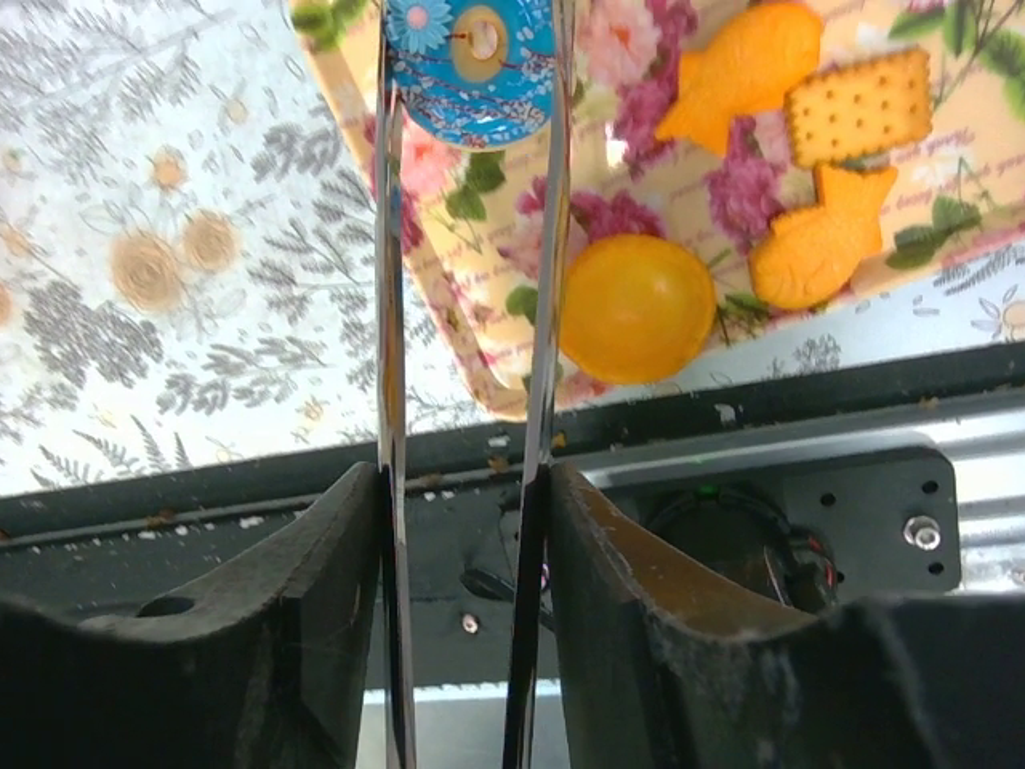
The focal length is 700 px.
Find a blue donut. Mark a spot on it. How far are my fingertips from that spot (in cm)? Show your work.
Where the fingertips would meet: pixel (464, 478), depth ≈ 14.9 cm
Blue donut: pixel (473, 47), depth ≈ 16.8 cm
Ahead = object depth - fingertip depth = 16.8 - 14.9 = 1.9 cm
Right of the fingertips ≈ 0.2 cm
Down from the fingertips ≈ -10.2 cm
Straight-line distance = √(ahead² + right² + down²) = √(1.9² + 0.2² + (-10.2)²) = 10.4 cm
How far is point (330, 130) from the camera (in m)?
0.31
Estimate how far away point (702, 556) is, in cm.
27.6
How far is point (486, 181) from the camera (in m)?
0.30
